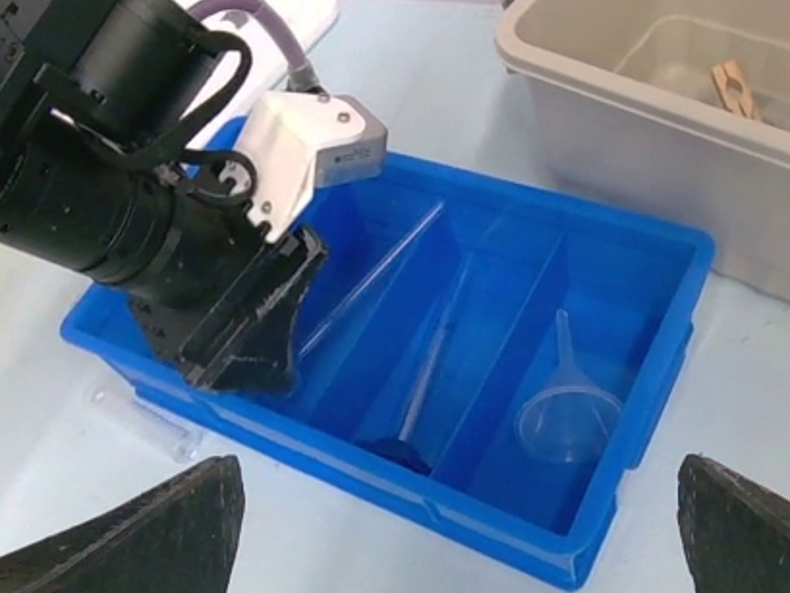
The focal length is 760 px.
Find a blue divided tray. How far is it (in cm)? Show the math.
Pixel: (534, 252)
Opposite edges: (314, 474), (452, 168)
Span in pixels = √((452 - 314)² + (474 - 168)²) = 336 px
Actual span ≈ 20.6 cm
Depth = focal length · actual span / span in pixels = 760 · 20.6 / 336 = 46.6 cm
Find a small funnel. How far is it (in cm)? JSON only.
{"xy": [563, 425], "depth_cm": 43.0}
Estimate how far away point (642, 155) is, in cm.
43.3
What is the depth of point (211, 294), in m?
0.363
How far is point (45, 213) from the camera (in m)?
0.288
